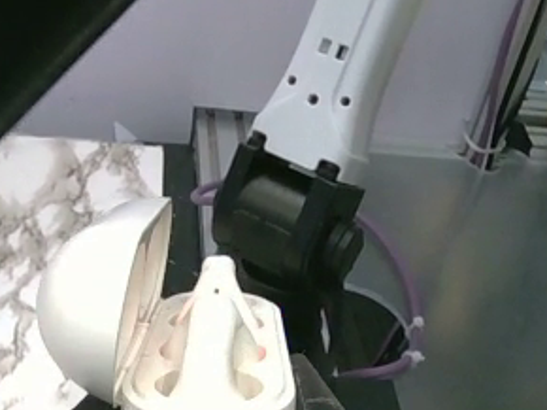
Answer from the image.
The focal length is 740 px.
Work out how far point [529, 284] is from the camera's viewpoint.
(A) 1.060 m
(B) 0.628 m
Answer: B
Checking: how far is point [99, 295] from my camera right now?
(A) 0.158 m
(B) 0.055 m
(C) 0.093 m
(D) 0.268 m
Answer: C
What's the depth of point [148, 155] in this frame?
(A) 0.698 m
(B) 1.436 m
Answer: A
